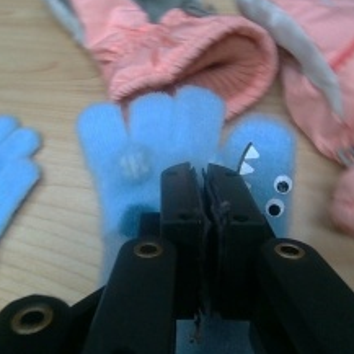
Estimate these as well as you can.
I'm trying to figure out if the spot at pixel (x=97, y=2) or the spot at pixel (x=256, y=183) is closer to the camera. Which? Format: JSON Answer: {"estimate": "spot at pixel (x=256, y=183)"}
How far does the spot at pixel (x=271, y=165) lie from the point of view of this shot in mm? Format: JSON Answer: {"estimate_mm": 101}
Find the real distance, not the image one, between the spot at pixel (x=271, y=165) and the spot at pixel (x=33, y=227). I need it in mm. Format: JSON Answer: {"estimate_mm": 142}
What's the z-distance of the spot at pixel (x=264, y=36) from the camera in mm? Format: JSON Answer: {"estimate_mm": 191}
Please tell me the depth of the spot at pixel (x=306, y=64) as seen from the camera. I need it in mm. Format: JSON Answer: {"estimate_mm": 183}
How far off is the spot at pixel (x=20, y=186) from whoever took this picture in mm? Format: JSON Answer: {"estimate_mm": 197}
